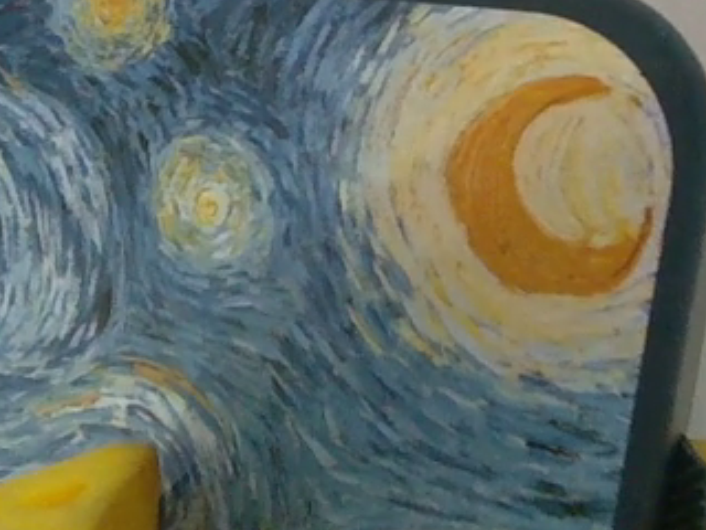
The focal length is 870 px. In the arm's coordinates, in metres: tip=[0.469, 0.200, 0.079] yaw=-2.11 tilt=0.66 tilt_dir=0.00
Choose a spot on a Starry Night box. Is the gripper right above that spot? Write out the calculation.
Starry Night box: at (351, 237)
Spot straight below the gripper: (411, 495)
Error right in the picture ≈ -0.003 m
Error up in the picture ≈ 0.027 m
Picture right, in the arm's axes = (cos(yaw), sin(yaw)) = (cos(-2.11), sin(-2.11)) = (-0.513, -0.858)
Picture up, in the arm's axes = (-sin(yaw), cos(yaw)) = (0.858, -0.513)
Move = error right × picture right + error up × picture up = -0.003 × (-0.513, -0.858) + 0.027 × (0.858, -0.513) = (0.025, -0.011) m
New position = tip + move = (0.469, 0.200) + (0.025, -0.011) = (0.494, 0.189) m
Distance to move = √(0.025² + (-0.011)²) = 0.027 m
Lined up (within 0.02 m)? 0.027 ≥ 0.02, so no
